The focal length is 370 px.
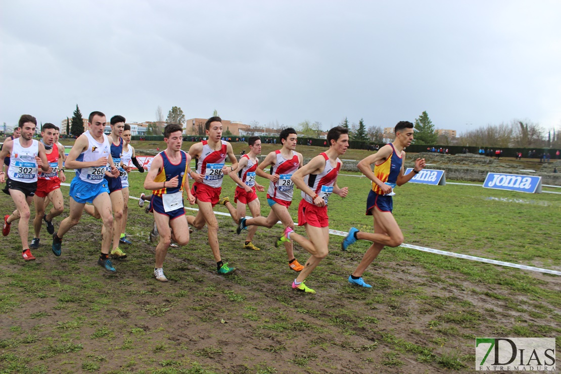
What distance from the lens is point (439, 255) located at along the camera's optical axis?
760 centimetres

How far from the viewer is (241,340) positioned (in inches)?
157

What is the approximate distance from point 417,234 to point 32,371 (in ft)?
27.8

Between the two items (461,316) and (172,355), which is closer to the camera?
(172,355)

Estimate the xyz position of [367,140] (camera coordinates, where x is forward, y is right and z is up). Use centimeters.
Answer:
(7325, 1707, 905)

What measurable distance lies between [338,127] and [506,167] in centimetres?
3612

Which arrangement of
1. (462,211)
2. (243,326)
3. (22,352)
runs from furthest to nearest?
(462,211) > (243,326) > (22,352)

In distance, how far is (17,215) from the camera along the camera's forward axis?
7.19 m

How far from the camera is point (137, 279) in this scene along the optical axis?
5785 mm

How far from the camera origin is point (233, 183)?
2072cm

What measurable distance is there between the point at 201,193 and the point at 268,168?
23833 mm

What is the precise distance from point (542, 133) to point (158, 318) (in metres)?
71.9

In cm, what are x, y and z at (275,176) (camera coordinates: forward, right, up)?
(670, -10, 19)

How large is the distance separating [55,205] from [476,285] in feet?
25.5

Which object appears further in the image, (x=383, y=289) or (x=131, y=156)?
(x=131, y=156)

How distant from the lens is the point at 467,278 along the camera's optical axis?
20.6 feet

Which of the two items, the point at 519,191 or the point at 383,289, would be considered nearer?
the point at 383,289

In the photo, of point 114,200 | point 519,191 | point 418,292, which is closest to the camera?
point 418,292

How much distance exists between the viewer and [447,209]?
13828 mm

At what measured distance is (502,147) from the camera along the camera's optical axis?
58.1 m

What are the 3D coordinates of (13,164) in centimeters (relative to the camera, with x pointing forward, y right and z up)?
(659, -470, 40)

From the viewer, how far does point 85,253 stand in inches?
275

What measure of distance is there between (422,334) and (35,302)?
4.73 meters
